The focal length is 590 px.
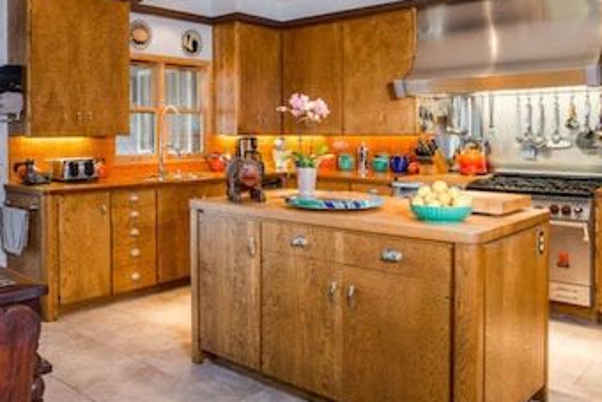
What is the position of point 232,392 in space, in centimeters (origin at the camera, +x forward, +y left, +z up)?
(316, 37, -98)

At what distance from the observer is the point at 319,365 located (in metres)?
2.93

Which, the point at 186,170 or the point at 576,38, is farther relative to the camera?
the point at 186,170

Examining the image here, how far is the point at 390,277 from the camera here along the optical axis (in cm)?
262

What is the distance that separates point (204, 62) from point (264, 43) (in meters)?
0.67

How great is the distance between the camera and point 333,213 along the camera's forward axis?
9.34 feet

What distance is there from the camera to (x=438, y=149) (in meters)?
5.50

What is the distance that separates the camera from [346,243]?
2754mm

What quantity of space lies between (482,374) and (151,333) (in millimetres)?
2299

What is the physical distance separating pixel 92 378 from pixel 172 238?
1.82 meters

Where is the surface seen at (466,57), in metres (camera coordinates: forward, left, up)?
(5.00, -1.39, 1.22)

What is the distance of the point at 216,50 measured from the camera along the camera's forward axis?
19.5 ft

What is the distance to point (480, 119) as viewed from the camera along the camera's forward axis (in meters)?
5.33

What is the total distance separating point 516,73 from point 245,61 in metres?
2.57

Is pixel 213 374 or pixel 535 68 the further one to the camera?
pixel 535 68

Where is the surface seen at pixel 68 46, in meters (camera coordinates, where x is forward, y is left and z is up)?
(4.37, 1.84, 1.21)

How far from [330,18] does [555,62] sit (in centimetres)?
219

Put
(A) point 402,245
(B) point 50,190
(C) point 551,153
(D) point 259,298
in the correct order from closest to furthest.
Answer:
(A) point 402,245 < (D) point 259,298 < (B) point 50,190 < (C) point 551,153

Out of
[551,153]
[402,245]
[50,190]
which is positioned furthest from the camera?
[551,153]

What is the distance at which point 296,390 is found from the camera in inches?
122

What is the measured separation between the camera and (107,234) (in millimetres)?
4491

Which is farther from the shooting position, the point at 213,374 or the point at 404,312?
the point at 213,374

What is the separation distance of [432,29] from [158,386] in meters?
3.77
